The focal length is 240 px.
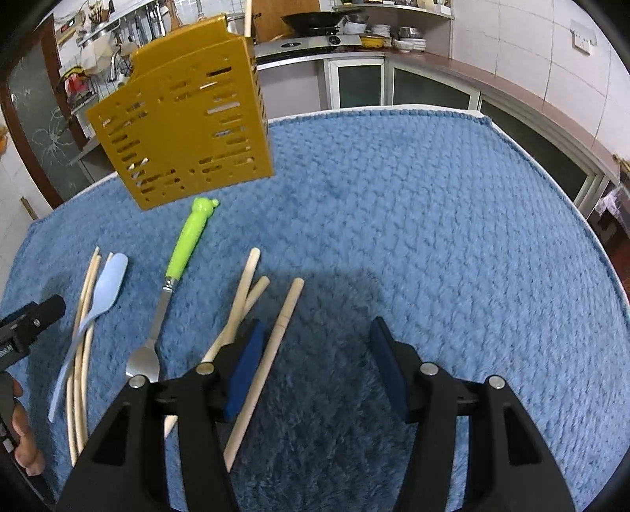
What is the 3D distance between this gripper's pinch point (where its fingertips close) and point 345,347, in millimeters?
20

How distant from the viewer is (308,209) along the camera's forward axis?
0.584ft

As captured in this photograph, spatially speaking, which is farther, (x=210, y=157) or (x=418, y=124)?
(x=418, y=124)

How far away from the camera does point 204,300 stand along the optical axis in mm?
140

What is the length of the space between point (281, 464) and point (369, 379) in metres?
0.062

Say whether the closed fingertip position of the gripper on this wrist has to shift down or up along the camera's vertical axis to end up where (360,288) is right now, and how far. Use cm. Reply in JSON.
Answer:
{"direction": "up", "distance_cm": 2.0}

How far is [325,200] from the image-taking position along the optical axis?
7.18 inches

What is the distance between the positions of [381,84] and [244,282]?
4.143 feet

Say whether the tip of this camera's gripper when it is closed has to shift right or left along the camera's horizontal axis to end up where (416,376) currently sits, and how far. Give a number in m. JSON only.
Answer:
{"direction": "right", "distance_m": 0.034}

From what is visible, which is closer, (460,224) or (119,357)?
(119,357)

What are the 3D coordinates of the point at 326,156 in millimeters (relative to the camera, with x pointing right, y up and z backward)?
(10, 100, -221)

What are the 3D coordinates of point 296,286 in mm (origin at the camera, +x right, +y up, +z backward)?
(-11, -16, -137)

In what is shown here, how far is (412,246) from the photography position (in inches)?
5.96

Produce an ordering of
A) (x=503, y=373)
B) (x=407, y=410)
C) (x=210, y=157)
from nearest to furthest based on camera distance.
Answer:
(x=407, y=410) < (x=503, y=373) < (x=210, y=157)

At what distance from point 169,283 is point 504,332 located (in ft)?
0.703

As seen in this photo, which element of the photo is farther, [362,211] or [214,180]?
[214,180]

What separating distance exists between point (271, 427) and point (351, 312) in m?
0.075

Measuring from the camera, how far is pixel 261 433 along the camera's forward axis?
0.093m

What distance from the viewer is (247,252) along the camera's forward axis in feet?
0.522

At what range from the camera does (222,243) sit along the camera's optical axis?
6.53 inches

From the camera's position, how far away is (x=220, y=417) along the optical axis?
0.200 feet

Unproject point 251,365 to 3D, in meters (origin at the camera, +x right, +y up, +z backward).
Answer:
(-0.028, -0.046, -0.096)

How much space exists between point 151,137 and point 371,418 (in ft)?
0.810

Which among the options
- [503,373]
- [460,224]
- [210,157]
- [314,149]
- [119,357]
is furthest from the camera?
[314,149]

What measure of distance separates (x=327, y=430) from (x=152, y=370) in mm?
101

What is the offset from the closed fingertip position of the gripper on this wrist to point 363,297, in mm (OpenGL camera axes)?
(26, 15, -4)

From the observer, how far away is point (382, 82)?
3.102 feet
